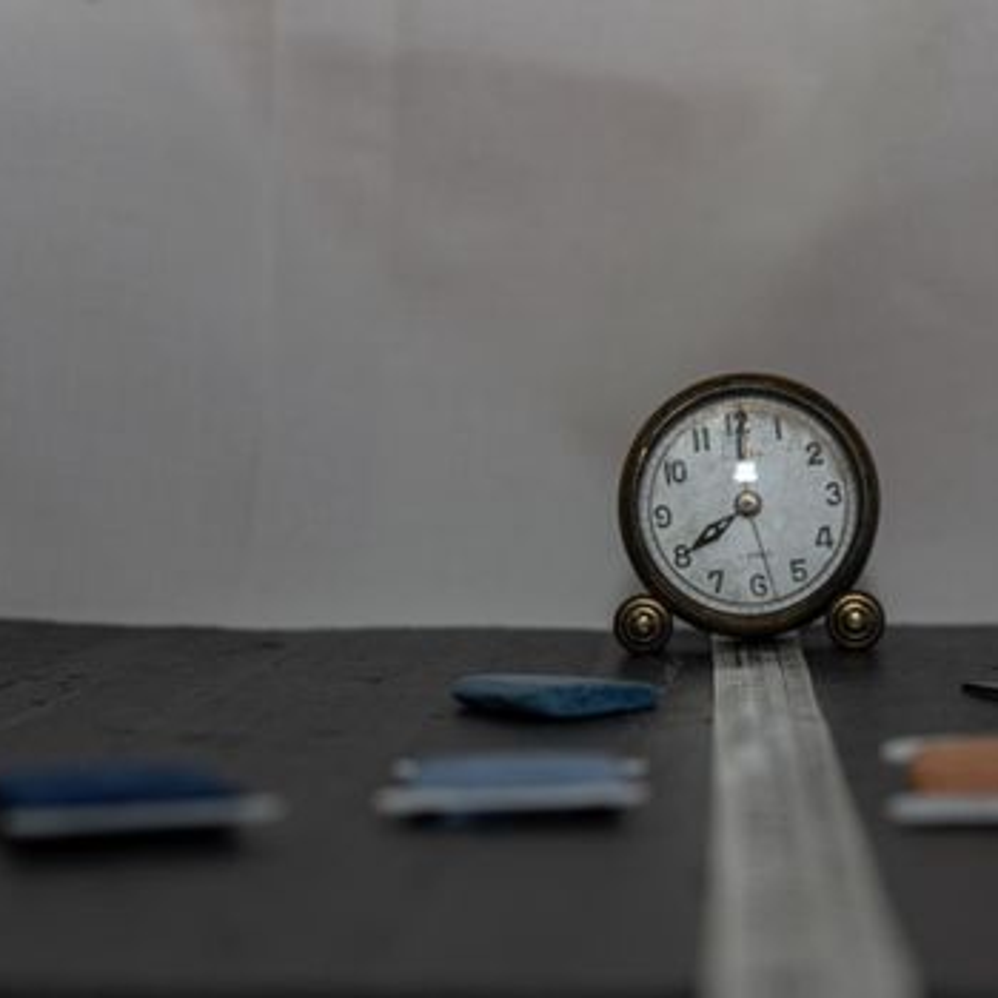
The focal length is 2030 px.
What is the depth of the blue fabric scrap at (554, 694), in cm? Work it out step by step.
Edges: (451, 694), (658, 702)
True span ≈ 3.8 cm
Apparent span = sqrt((658 - 451)^2 + (702 - 694)^2) = 207 px
Depth = focal length * true span / apparent span = 2030 * 3.8 / 207 = 37.3 cm
